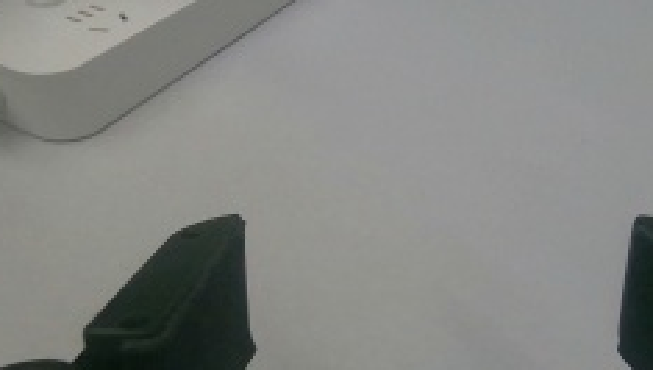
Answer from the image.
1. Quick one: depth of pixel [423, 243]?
0.214m
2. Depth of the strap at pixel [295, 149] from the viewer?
can't see any strap
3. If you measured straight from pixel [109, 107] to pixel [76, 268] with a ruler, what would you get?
0.079m
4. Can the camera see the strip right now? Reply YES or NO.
YES
